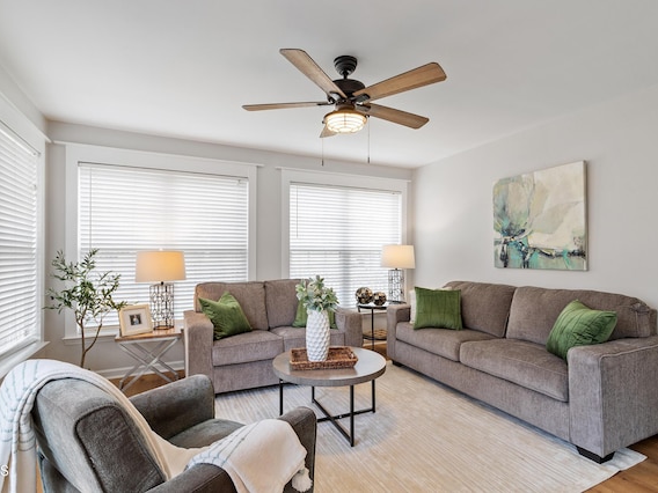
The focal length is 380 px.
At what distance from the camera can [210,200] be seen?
4306mm

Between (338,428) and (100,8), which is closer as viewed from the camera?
(100,8)

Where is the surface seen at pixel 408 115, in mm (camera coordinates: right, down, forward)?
(515, -849, 2444)

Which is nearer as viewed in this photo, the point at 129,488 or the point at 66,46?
the point at 129,488

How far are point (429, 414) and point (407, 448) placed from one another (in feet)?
1.83

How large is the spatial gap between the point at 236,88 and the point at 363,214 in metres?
2.67

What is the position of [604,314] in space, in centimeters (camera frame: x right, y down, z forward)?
(183, 45, 248)

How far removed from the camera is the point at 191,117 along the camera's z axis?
3520mm

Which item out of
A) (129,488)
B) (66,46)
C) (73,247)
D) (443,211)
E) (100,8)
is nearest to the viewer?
(129,488)

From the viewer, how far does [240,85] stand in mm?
2837

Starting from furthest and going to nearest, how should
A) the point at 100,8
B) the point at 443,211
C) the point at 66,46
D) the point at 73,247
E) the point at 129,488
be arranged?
the point at 443,211 → the point at 73,247 → the point at 66,46 → the point at 100,8 → the point at 129,488

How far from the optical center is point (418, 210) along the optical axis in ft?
17.5

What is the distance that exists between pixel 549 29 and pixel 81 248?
417 centimetres

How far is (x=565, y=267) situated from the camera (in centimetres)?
334

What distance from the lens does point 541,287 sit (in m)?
3.52

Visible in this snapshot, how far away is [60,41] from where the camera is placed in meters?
2.30

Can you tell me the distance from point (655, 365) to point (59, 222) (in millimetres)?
4909

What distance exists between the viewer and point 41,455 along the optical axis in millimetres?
1332

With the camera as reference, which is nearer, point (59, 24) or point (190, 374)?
point (59, 24)

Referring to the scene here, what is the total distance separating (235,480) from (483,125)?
3585 mm

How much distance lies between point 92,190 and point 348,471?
136 inches

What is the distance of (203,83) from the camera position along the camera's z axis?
9.31 ft

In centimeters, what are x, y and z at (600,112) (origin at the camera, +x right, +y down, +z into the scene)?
(225, -111, 308)
